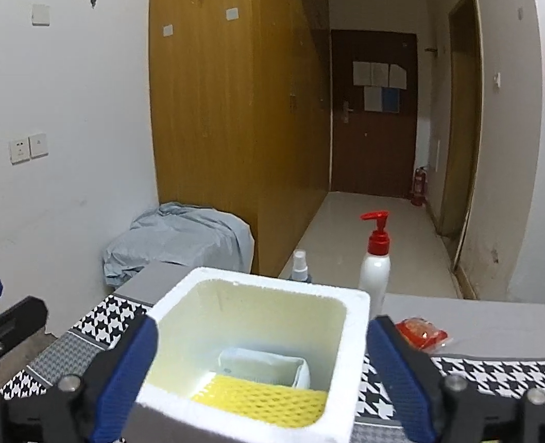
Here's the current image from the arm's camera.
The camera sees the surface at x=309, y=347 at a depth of 28 cm.
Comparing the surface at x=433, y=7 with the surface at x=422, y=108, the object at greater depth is the surface at x=422, y=108.
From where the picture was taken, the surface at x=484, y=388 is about 31 cm away.
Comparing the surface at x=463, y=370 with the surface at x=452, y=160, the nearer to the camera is the surface at x=463, y=370.
